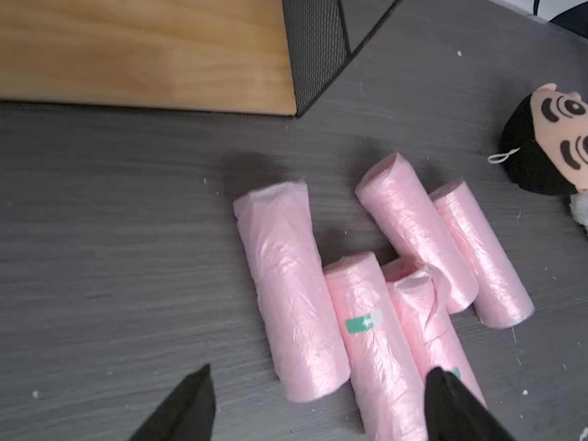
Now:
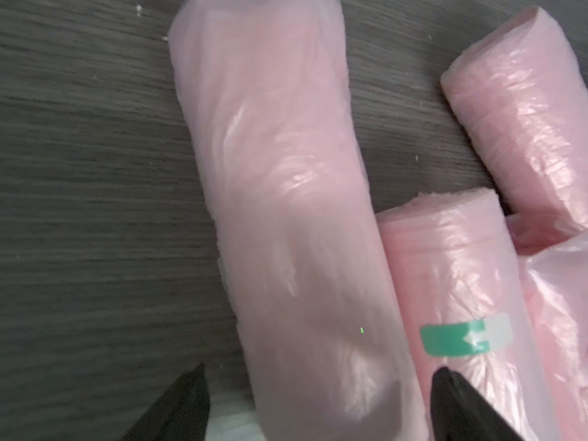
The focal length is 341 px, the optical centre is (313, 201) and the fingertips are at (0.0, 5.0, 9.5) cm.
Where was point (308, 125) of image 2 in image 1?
[293, 243]
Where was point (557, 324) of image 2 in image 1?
[411, 312]
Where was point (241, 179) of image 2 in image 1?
[266, 267]
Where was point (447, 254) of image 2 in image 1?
[352, 287]
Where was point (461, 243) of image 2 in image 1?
[357, 281]
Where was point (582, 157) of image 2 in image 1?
[422, 229]
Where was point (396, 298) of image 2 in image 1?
[333, 309]
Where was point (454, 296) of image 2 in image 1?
[356, 305]
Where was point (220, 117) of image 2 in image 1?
[259, 243]
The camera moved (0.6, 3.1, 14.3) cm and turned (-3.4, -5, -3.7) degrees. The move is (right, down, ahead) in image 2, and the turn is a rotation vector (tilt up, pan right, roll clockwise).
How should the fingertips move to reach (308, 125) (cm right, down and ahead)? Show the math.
Same point in image 1: (293, 243)
Lens distortion: small, but non-square pixels can throw off triangulation
Depth ~ 9.2 cm
Right of the camera ~ -0.1 cm
Down from the camera ~ -1.9 cm
From the fingertips = (right, down, depth) - fingertips = (-0.1, -1.9, 9.2) - (0.0, 5.0, 9.5) = (-0.1, -6.9, -0.3) cm
Between the fingers? no
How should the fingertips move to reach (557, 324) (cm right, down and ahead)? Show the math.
Same point in image 1: (411, 312)
Lens distortion: small
Corrected for the turn = (411, 312) rotated by (3.4, 5, 3.7) degrees = (435, 300)
Shift in x = 435 - 557 = -122 px
Pixels from centre = 435 - 313 = 122 px
Depth = (focal length * move right - pixels from centre * move ahead) / shift = (341 * 0.6 - 122 * 14.3) / (-122) = (204.6 - 1744.6) / (-122) = -1540 / (-122) = 12.6 cm
Right of the camera ~ 9.0 cm
Down from the camera ~ 4.3 cm
From the fingertips = (right, down, depth) - fingertips = (9.0, 4.3, 12.6) - (0.0, 5.0, 9.5) = (9.0, -0.7, 3.1) cm
Between the fingers? no
